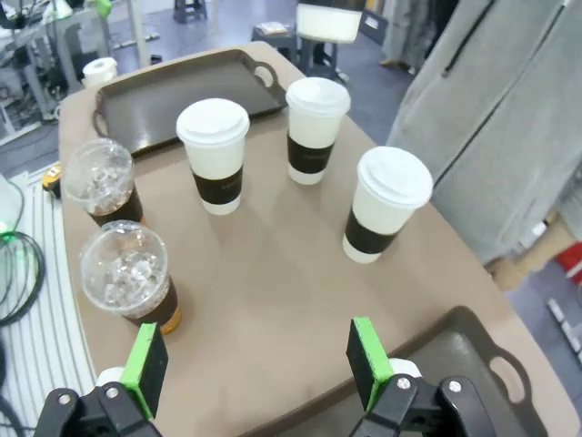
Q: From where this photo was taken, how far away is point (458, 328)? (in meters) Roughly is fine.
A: approximately 0.42m
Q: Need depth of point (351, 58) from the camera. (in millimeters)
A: approximately 2694mm
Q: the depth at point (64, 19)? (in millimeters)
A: approximately 1362mm
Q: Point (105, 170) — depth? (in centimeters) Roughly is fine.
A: approximately 33cm
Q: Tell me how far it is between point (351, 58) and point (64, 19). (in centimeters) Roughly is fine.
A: approximately 236cm
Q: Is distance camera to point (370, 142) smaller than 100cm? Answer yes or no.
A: yes
